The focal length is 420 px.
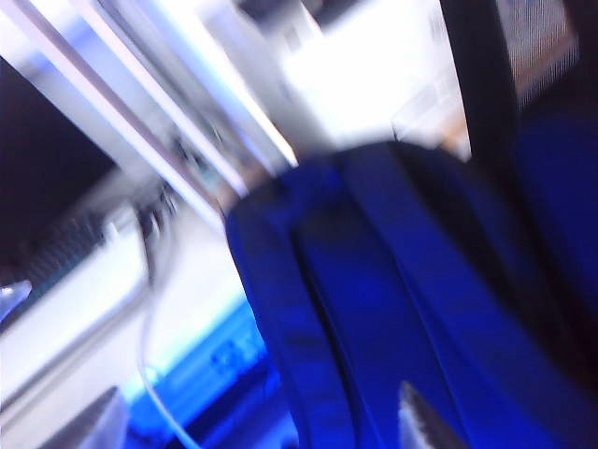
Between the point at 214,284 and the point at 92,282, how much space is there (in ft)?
1.01

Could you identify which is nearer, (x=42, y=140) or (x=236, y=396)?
(x=42, y=140)

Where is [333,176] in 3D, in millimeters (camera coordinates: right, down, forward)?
(28, -46, 413)

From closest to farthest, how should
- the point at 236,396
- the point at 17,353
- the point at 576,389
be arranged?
the point at 576,389 → the point at 17,353 → the point at 236,396

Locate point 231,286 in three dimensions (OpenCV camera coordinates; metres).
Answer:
(-0.106, 0.092, 0.616)

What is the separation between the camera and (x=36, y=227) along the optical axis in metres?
0.94

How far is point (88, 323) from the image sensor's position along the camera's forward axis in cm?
68.8

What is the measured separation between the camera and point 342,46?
0.55 m

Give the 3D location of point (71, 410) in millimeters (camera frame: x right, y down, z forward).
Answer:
(-341, 274, 625)

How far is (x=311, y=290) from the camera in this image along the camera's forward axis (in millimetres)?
465

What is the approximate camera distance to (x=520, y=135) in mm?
368

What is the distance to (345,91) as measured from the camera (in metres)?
0.57

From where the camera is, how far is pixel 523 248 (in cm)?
37.7

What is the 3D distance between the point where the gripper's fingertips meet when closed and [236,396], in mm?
1380

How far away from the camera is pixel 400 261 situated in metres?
0.40

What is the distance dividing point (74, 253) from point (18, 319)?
6.94 inches

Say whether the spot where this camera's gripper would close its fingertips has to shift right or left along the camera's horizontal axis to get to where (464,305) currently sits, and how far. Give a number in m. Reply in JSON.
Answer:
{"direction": "right", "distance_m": 0.150}

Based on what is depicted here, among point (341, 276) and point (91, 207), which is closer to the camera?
point (341, 276)

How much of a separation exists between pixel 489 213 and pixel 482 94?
147 millimetres

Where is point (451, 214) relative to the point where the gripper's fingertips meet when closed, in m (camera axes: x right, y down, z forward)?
(0.141, -0.045, 0.287)

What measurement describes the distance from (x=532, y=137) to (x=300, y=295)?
0.27 m

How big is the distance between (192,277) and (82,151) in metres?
0.45

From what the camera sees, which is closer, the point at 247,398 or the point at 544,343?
the point at 544,343

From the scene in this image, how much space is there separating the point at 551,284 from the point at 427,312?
0.12 metres

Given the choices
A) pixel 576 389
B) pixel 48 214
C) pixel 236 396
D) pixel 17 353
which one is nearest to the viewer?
pixel 576 389

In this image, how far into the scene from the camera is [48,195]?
926 mm

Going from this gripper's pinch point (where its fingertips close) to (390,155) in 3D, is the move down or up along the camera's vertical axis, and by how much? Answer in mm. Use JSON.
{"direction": "up", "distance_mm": 96}
